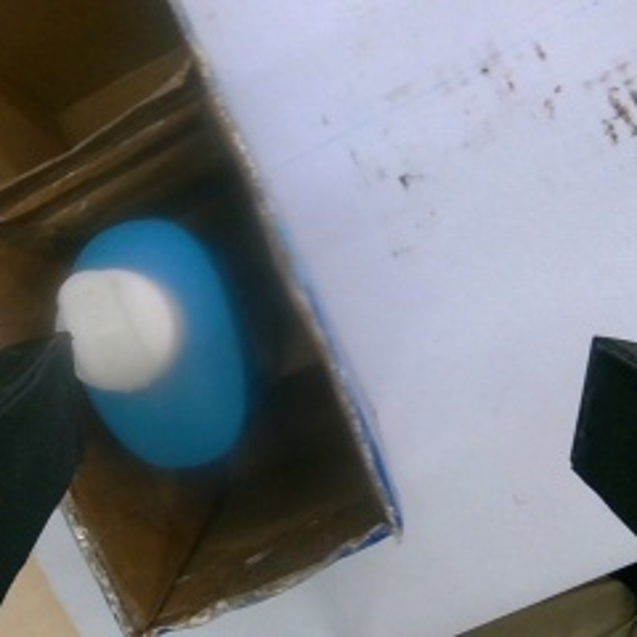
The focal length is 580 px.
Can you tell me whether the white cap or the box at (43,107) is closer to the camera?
I'd say the white cap.
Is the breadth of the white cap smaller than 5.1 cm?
Yes
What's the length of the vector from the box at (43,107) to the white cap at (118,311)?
23.4 cm or so.
